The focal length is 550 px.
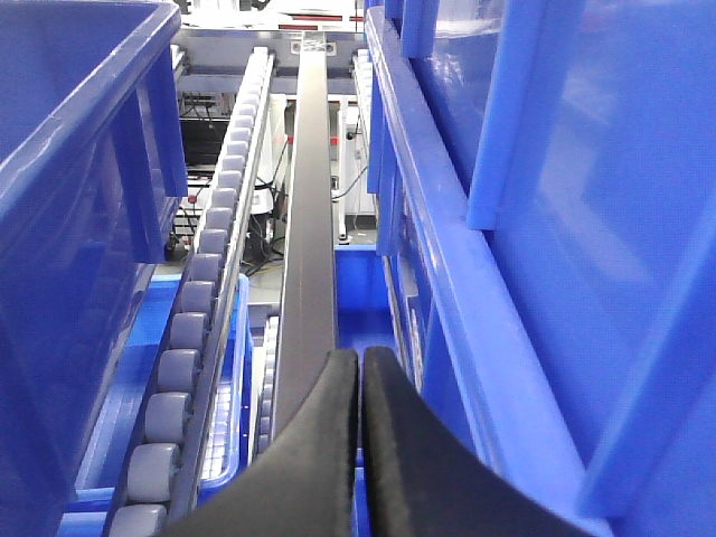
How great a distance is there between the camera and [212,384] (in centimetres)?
36.9

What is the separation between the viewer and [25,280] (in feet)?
0.772

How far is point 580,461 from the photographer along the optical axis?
11.8cm

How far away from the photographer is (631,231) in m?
0.108

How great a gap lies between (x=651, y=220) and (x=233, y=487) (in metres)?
0.084

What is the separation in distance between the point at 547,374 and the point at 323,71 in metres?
0.716

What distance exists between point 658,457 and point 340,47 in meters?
0.912

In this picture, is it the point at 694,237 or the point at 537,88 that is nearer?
the point at 694,237

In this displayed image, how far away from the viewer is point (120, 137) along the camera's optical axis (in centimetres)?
35.3

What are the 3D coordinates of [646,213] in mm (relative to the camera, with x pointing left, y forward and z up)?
(-54, 104, 7)

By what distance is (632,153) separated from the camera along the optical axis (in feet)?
0.355

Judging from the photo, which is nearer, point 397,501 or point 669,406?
point 397,501

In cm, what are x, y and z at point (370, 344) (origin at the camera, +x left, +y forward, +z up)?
(-2.9, 116.7, -19.8)

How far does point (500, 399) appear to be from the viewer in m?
0.132

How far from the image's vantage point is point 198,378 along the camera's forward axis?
0.369m

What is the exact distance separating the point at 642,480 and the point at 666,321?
0.035m

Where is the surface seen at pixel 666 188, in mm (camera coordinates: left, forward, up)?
(-54, 98, 11)

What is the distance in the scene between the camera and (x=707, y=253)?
0.079m

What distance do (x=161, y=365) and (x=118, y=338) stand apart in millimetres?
34

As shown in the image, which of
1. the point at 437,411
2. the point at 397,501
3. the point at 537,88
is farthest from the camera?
the point at 437,411

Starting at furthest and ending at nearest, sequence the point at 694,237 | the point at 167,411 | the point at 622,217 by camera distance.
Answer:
the point at 167,411, the point at 622,217, the point at 694,237

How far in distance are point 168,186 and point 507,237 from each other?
39.0 cm

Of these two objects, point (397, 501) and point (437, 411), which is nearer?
point (397, 501)
